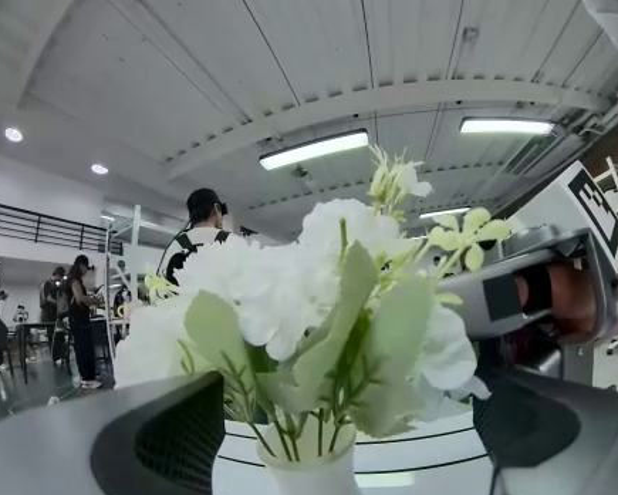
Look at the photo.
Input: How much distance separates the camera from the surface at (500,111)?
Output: Estimated at 1.79 m.
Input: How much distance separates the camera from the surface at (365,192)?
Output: Estimated at 4.00 m.
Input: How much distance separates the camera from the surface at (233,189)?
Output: Estimated at 3.66 m.
